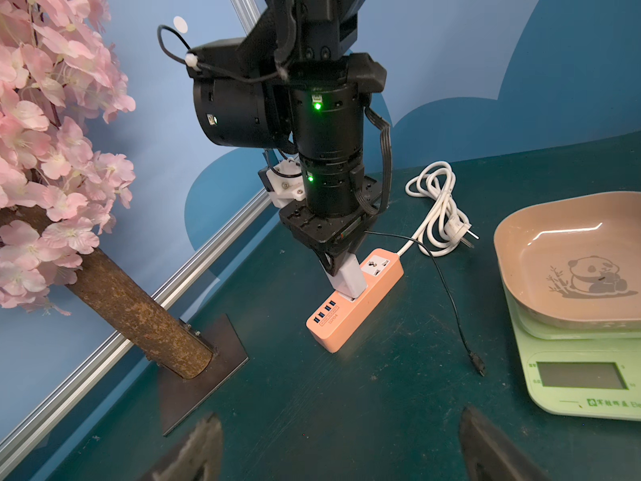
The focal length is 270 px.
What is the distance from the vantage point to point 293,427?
0.940ft

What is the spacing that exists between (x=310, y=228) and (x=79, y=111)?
0.294m

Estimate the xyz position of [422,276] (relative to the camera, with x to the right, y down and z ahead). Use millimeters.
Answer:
(142, 48, 360)

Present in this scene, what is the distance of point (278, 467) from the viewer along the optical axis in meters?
0.263

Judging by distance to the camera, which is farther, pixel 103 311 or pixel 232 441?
pixel 103 311

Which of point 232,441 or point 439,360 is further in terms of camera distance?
point 232,441

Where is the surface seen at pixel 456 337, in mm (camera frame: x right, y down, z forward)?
(151, 100, 279)

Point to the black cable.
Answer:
(478, 363)

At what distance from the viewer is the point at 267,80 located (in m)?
0.185

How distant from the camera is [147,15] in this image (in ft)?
1.657

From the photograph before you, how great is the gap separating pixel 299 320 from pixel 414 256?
7.67 inches

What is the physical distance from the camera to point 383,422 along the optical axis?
0.823 feet

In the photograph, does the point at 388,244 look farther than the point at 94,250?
Yes

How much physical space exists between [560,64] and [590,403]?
1.501 feet

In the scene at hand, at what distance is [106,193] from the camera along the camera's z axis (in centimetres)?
32.5

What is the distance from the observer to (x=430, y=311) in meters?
0.316

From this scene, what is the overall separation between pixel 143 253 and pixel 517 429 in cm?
57.9

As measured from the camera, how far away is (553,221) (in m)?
0.271
